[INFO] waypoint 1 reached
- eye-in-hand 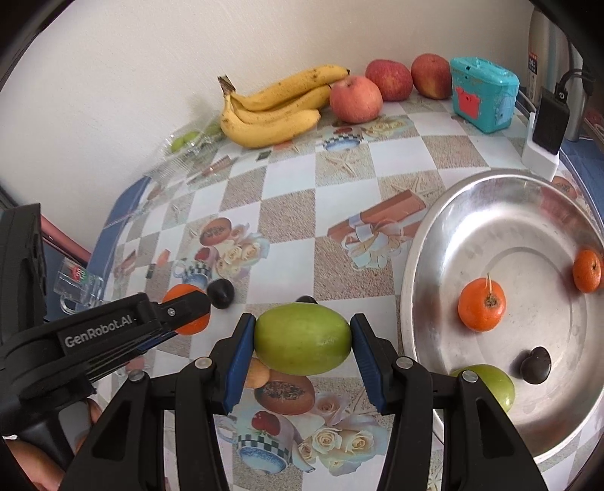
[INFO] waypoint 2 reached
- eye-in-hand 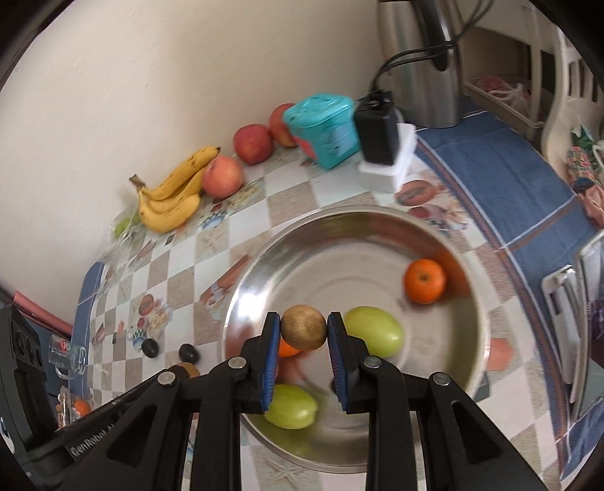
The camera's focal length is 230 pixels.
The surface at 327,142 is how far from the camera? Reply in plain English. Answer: 26.7 centimetres from the camera.
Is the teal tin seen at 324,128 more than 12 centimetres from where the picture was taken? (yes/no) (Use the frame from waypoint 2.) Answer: Yes.
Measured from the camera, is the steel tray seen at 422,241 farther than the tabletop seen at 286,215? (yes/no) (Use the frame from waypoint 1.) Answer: No.
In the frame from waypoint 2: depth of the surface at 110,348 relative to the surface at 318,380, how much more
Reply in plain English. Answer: I'd say 14.8 centimetres.
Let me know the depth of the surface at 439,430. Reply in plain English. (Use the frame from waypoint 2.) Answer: The camera is 4.4 centimetres from the surface at 439,430.
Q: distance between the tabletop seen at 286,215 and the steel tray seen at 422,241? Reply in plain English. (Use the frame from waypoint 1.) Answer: The distance is about 14.4 centimetres.
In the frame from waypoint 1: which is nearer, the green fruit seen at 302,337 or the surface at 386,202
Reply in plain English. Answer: the green fruit seen at 302,337
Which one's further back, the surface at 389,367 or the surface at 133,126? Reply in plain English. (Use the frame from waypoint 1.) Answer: That's the surface at 133,126.
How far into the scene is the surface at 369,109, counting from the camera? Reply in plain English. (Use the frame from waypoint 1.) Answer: Approximately 24.0 centimetres.
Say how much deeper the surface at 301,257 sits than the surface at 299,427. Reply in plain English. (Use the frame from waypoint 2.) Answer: Around 9.5 centimetres deeper.
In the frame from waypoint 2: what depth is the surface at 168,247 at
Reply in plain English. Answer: About 37.4 centimetres.
